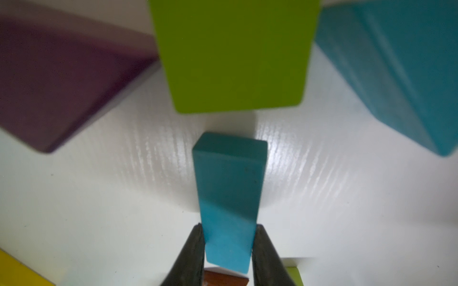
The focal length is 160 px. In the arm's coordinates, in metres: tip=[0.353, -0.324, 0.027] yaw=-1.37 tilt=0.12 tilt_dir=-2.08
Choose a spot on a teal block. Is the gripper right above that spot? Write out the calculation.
Teal block: at (223, 219)
Spot straight below the gripper: (228, 232)
Gap right in the picture ≈ -0.003 m
Gap up in the picture ≈ 0.021 m
Picture right, in the arm's axes = (cos(yaw), sin(yaw)) = (cos(-1.37), sin(-1.37)) = (0.199, -0.980)
Picture up, in the arm's axes = (-sin(yaw), cos(yaw)) = (0.980, 0.199)
Move = gap right × picture right + gap up × picture up = -0.003 × (0.199, -0.980) + 0.021 × (0.980, 0.199) = (0.020, 0.007) m
Goal = tip + move = (0.353, -0.324) + (0.020, 0.007) = (0.373, -0.317) m
Distance to move = √(0.020² + 0.007²) = 0.021 m
Lined up (within 0.02 m)? 0.021 ≥ 0.02, so no
